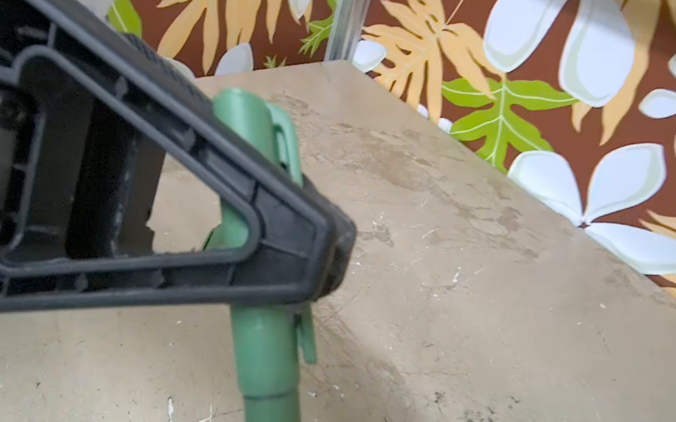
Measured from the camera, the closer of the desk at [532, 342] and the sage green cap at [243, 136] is the sage green cap.
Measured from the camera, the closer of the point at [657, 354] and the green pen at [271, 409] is the green pen at [271, 409].
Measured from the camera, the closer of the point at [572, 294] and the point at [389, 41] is the point at [572, 294].
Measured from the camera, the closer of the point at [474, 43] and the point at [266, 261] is the point at [266, 261].
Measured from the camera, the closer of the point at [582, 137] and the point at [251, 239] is the point at [251, 239].
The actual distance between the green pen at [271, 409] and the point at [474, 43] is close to 26.8 in.
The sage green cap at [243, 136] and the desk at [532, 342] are 15.8 in apart.
